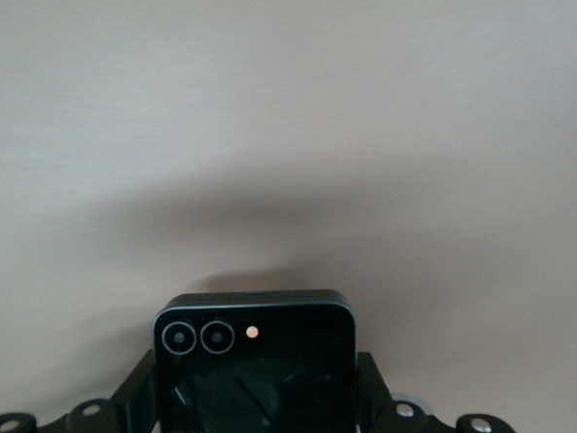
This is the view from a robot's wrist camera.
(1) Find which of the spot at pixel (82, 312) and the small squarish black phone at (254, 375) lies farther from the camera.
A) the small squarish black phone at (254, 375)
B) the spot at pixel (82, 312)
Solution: B) the spot at pixel (82, 312)
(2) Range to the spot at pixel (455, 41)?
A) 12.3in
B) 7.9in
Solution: B) 7.9in
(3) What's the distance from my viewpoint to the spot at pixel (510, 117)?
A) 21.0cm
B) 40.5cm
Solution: A) 21.0cm
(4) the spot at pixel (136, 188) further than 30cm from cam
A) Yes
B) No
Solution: B) No
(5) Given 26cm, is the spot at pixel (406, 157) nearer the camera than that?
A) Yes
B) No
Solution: A) Yes
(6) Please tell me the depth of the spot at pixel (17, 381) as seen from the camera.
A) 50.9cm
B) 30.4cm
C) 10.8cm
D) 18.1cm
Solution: D) 18.1cm
